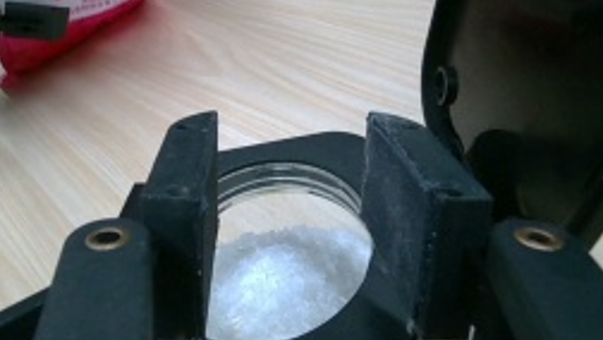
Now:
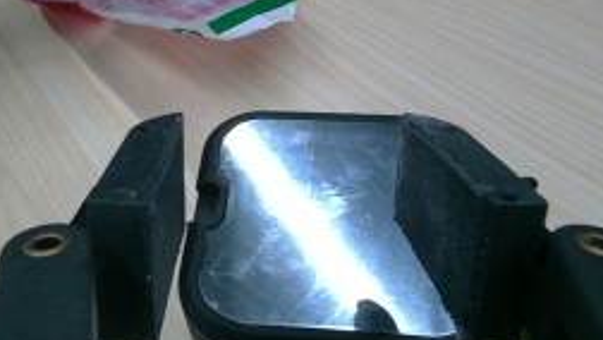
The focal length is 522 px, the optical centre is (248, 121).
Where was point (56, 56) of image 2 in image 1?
[37, 129]
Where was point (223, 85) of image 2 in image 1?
hidden
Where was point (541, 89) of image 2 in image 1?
hidden
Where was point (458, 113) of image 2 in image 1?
hidden
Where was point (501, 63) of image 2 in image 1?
hidden
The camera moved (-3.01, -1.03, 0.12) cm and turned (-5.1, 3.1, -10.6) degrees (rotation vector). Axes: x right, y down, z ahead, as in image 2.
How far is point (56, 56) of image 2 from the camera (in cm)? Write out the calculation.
Same point in image 1: (37, 129)
Lens distortion: small
Corrected for the turn = (37, 129) rotated by (5.1, -3.1, 10.6) degrees = (9, 40)
Disparity in x = 9 − 56 = -47 px
Pixels from centre = 9 − 248 = -239 px
Depth = (focal length × move right − pixels from centre × move ahead) ÷ disparity = (522 × (-3.01) − (-239) × 0.12) ÷ (-47) = (-1571.22 − (-28.68)) ÷ (-47) = -1542.54 ÷ (-47) = 32.8 cm
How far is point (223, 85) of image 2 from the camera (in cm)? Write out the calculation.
Same point in image 1: hidden, so can't triangulate
Estimated depth ≈ 30.4 cm
